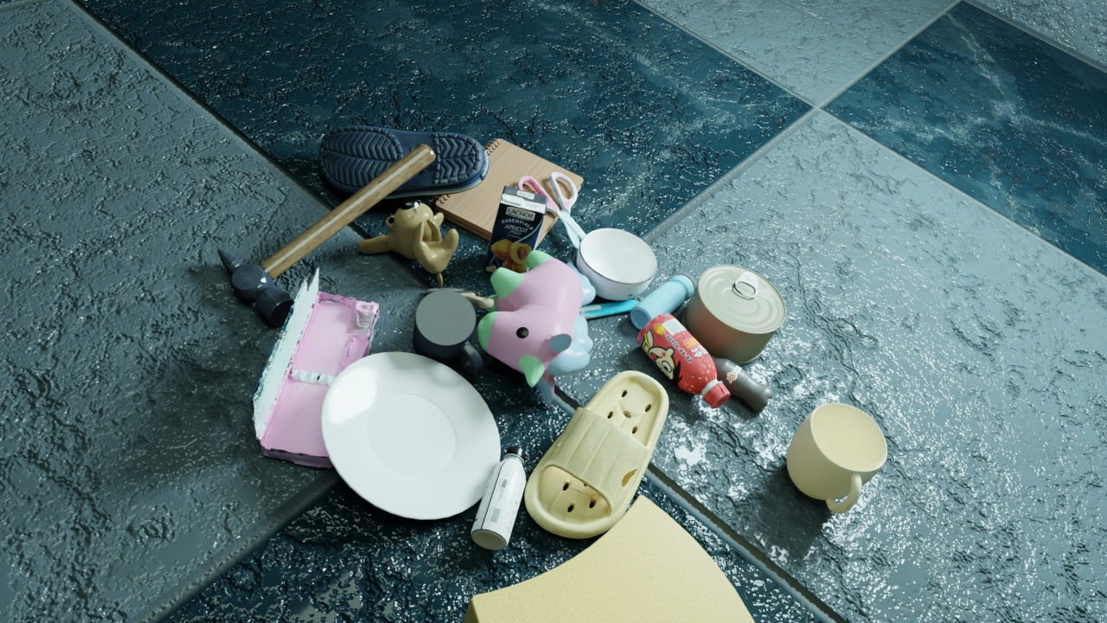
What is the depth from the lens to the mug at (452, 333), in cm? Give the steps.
Edge pixels: (431, 292), (473, 379)
Actual span across the line of sight: about 11.7 cm
Span in the image = sqrt((473 - 431)^2 + (379 - 292)^2) = 97 px
Focal length: about 790 px
Depth = focal length * actual span / span in the image = 790 * 11.7 / 97 = 95.3 cm
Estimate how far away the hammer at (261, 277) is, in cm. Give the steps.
Edge pixels: (225, 268), (436, 156)
Actual span across the line of sight: about 31.2 cm
Span in the image = sqrt((436 - 225)^2 + (268 - 156)^2) = 239 px
Depth = focal length * actual span / span in the image = 790 * 31.2 / 239 = 103.1 cm
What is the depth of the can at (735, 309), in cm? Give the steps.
Edge pixels: (696, 283), (771, 338)
Actual span across the line of sight: about 13.1 cm
Span in the image = sqrt((771 - 696)^2 + (338 - 283)^2) = 93 px
Depth = focal length * actual span / span in the image = 790 * 13.1 / 93 = 111.3 cm
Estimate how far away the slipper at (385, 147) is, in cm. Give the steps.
Edge pixels: (318, 156), (488, 170)
Actual span across the line of sight: about 24.9 cm
Span in the image = sqrt((488 - 318)^2 + (170 - 156)^2) = 171 px
Depth = focal length * actual span / span in the image = 790 * 24.9 / 171 = 115.0 cm
